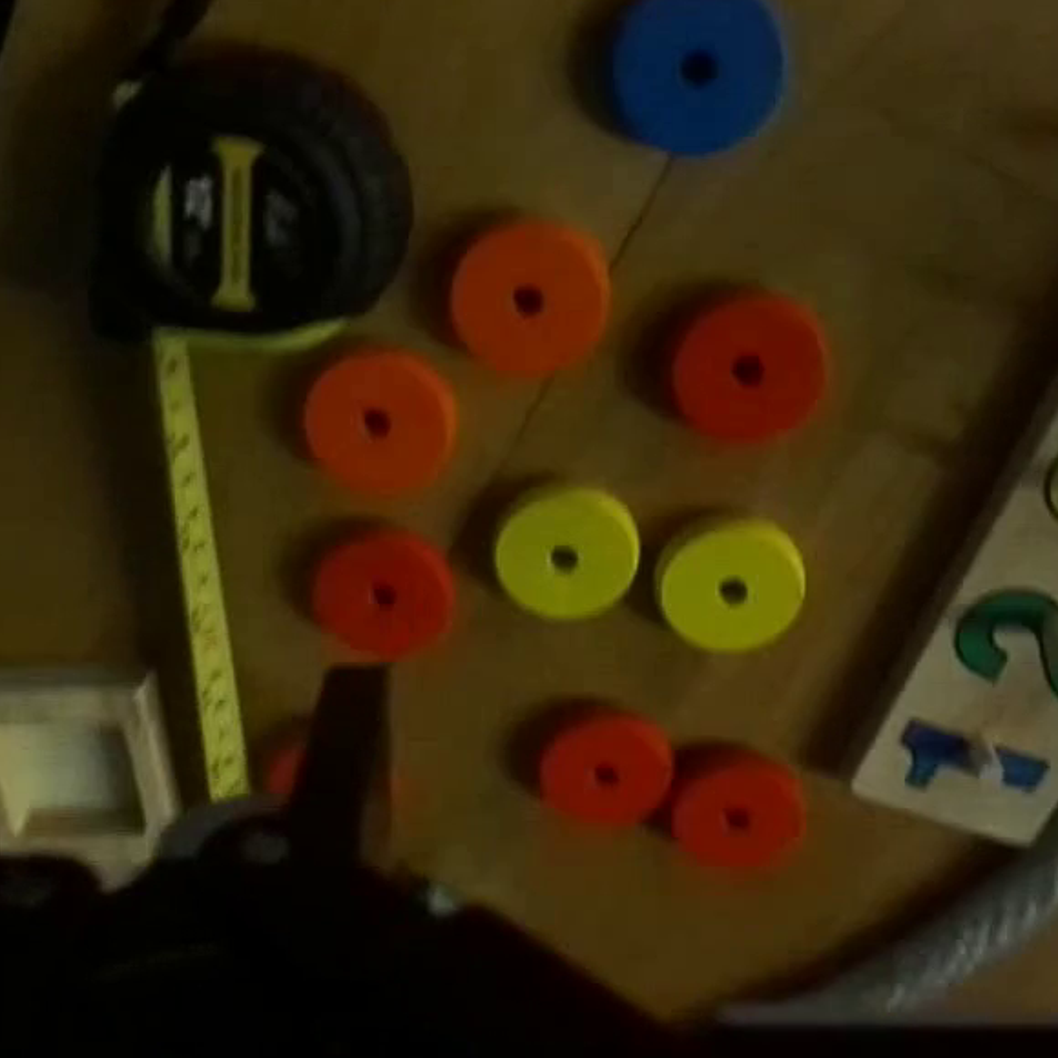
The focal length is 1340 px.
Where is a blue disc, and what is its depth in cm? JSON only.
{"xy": [694, 50], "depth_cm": 28.1}
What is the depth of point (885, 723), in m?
0.35
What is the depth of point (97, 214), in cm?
28.4
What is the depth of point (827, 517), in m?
0.34
